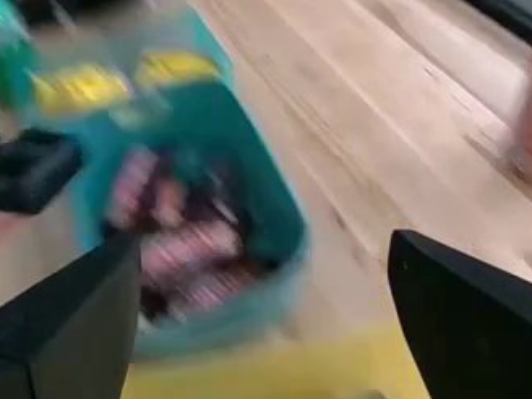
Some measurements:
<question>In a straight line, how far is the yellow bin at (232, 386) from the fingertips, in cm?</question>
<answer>The yellow bin at (232, 386) is 23.4 centimeters away.</answer>
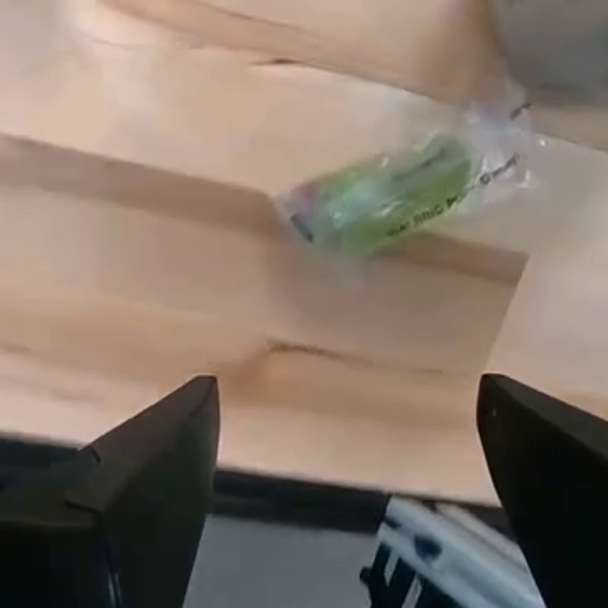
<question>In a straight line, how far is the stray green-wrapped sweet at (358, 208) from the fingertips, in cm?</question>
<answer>The stray green-wrapped sweet at (358, 208) is 7.1 centimeters away.</answer>
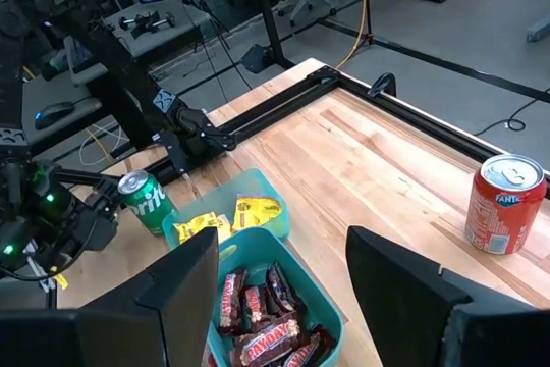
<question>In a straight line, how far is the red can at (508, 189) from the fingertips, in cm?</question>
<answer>The red can at (508, 189) is 34.4 centimeters away.</answer>
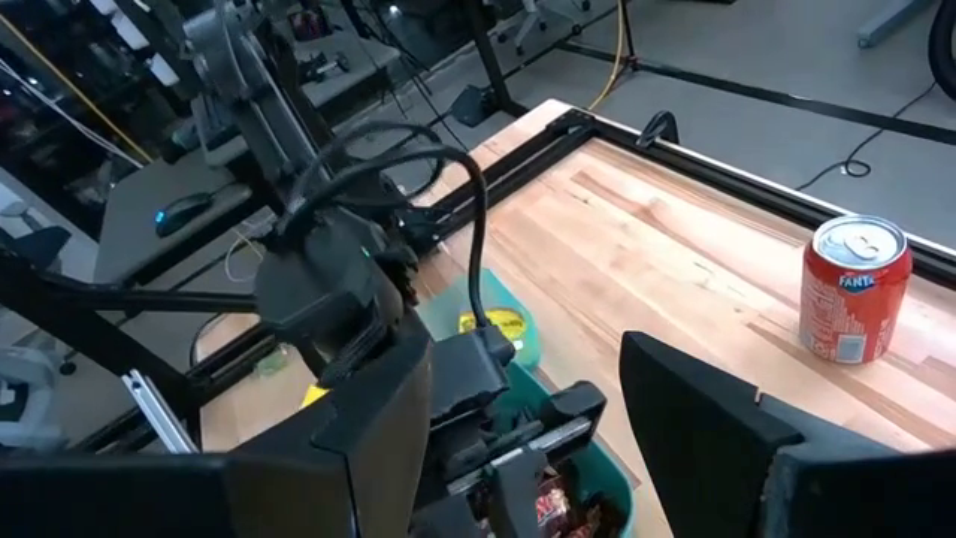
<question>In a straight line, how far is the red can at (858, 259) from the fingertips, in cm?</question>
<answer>The red can at (858, 259) is 34.7 centimeters away.</answer>
